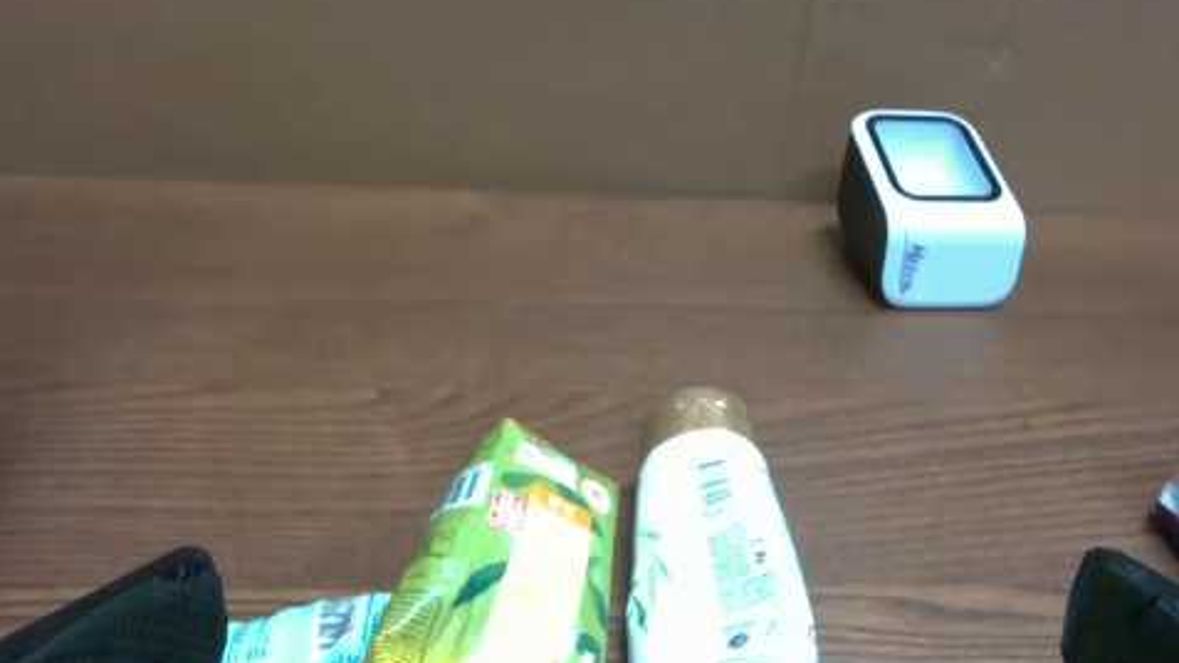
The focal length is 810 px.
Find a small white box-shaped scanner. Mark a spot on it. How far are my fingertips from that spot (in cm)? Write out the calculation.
Where the fingertips would meet: at (622, 595), depth ≈ 9.5 cm
Small white box-shaped scanner: at (928, 206), depth ≈ 48.0 cm
Forward = object depth - fingertip depth = 48.0 - 9.5 = 38.5 cm
Right of the fingertips ≈ 17.9 cm
Down from the fingertips ≈ -9.6 cm
Total distance = √(forward² + right² + down²) = √(38.5² + 17.9² + (-9.6)²) = 43.5 cm
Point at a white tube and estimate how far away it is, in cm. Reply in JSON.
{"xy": [722, 659], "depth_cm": 23.6}
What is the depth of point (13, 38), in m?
0.566
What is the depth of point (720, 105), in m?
0.602
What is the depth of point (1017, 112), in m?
0.610
